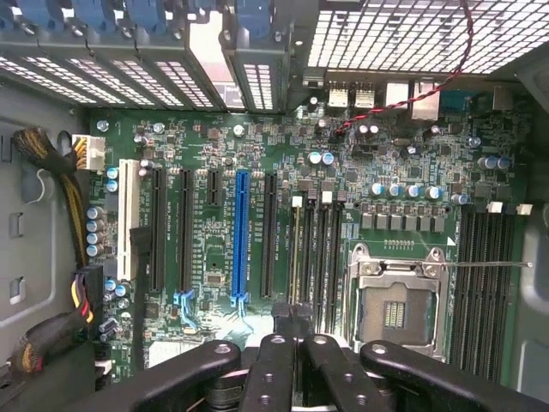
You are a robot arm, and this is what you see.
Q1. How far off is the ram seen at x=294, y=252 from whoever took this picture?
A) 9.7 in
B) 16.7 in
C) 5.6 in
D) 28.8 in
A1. A)

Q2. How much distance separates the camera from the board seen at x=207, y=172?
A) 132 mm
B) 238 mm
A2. B)

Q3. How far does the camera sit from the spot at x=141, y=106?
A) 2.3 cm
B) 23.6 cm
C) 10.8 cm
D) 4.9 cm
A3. B)

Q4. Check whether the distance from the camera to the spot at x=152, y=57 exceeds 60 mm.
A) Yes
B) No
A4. A)

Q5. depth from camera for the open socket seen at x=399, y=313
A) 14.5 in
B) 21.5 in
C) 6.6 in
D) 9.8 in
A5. D)

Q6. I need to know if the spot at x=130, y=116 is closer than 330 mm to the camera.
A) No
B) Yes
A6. B)

